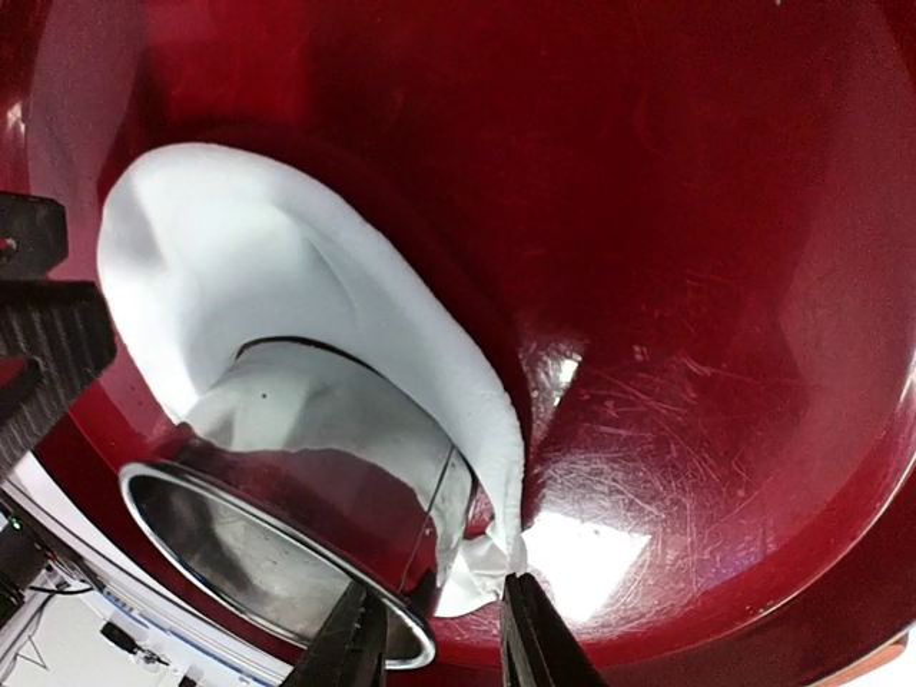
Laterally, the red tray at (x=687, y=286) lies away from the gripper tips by 3.4 centimetres to the right.
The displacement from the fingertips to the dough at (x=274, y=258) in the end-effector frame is 3.2 centimetres to the left, 6.5 centimetres up and 1.8 centimetres forward.
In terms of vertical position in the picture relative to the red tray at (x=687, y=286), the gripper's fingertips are further down.
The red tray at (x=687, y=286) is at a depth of 6.8 centimetres.
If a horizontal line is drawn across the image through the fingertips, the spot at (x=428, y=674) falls below it.
